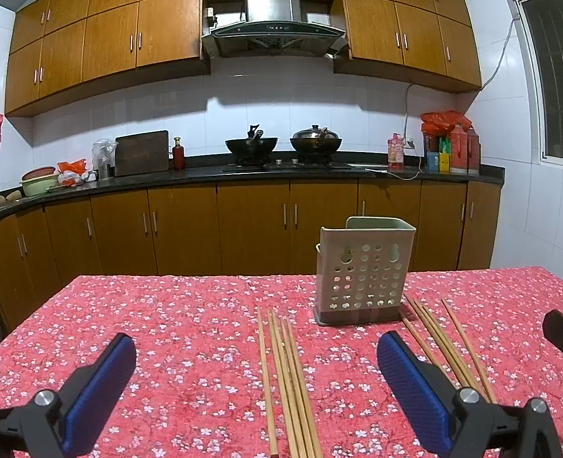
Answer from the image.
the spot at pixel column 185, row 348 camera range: 0.34 metres
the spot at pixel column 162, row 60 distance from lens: 1.44 metres
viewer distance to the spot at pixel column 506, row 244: 1.60 metres
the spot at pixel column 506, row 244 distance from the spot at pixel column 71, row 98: 3.32 metres
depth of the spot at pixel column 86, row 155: 1.84 metres
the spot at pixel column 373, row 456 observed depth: 0.19 metres
